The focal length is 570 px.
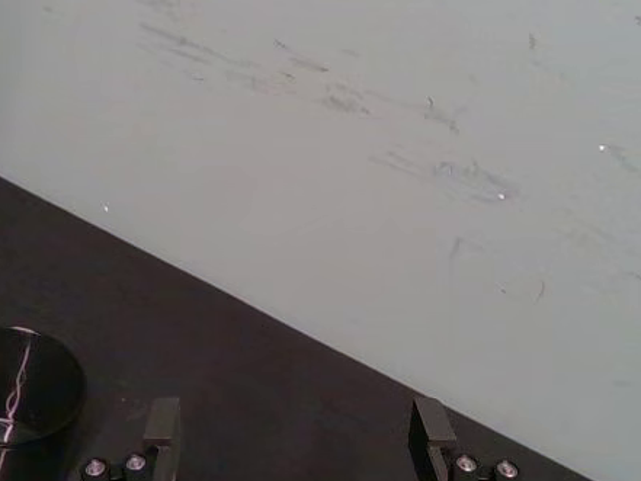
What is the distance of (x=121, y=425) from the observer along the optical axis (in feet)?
0.970

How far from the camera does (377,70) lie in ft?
1.204

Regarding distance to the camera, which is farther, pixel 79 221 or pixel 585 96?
pixel 79 221

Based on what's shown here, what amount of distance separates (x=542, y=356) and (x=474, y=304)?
6.0cm

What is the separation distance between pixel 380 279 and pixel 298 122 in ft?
0.412

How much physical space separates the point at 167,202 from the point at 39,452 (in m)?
0.248

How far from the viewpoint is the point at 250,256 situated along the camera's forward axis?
1.427 ft

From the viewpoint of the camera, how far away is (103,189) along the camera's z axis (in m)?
0.444

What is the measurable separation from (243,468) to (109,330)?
12.3cm

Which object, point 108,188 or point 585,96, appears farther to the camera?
point 108,188

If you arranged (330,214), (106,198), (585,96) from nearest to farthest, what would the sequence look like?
(585,96) < (330,214) < (106,198)

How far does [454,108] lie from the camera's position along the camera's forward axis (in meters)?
0.364

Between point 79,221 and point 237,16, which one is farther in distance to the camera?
point 79,221

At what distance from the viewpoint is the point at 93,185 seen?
0.446 metres

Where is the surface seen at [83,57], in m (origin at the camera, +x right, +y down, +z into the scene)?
(-0.176, -0.136, 0.411)

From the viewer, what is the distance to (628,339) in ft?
1.284

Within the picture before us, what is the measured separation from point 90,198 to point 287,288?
175 millimetres

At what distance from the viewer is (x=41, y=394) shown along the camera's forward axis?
25.6 cm

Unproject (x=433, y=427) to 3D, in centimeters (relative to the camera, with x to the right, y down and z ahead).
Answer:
(3.2, 5.4, 16.6)

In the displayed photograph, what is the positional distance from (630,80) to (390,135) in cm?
13.9

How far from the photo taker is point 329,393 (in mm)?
392

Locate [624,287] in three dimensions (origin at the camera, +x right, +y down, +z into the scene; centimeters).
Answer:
(19.4, 3.0, 38.0)

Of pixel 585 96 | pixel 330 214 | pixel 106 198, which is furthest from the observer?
pixel 106 198
